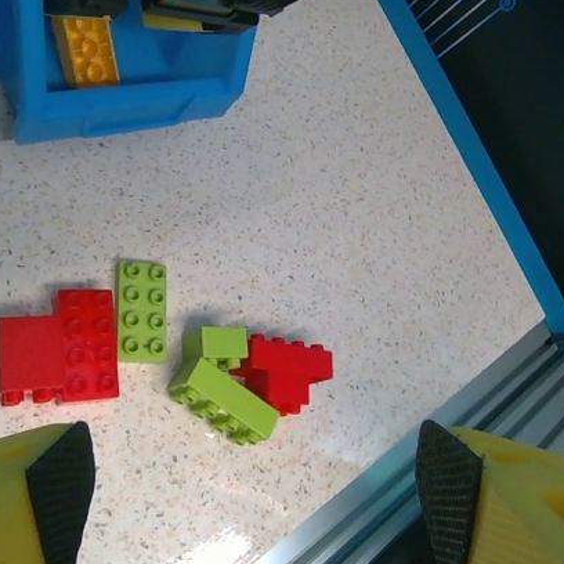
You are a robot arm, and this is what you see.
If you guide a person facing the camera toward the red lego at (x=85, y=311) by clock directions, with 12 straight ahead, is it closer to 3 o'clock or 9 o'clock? 3 o'clock
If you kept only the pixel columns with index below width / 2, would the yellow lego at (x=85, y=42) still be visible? Yes
